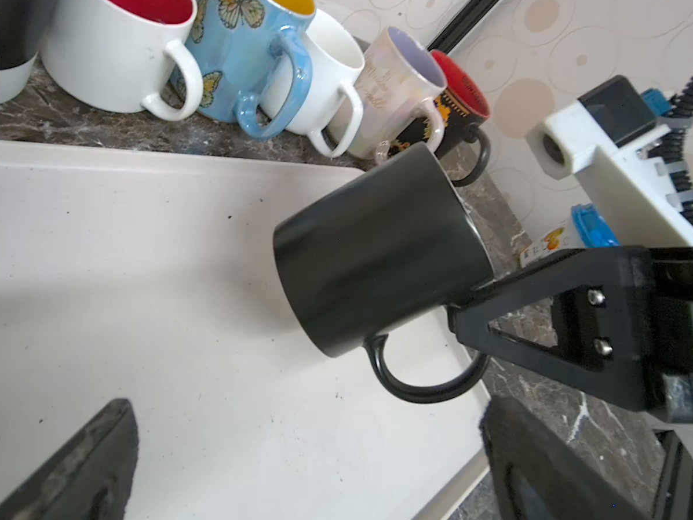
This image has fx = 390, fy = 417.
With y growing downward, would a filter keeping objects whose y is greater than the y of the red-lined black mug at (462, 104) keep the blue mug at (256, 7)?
no
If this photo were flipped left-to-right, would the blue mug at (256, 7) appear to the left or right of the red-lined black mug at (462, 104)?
right
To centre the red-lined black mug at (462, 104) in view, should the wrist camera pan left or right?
right
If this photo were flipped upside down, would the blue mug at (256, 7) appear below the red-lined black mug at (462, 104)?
yes
